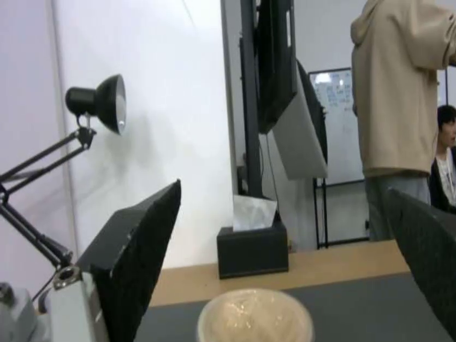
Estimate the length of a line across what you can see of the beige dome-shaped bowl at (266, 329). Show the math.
Actual size ≈ 15.6 cm
Edges: (196, 329), (313, 329)
Size in pixels = 313 - 196 = 117 px
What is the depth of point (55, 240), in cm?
84.1
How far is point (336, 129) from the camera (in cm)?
299.0
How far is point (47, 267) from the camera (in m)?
0.837
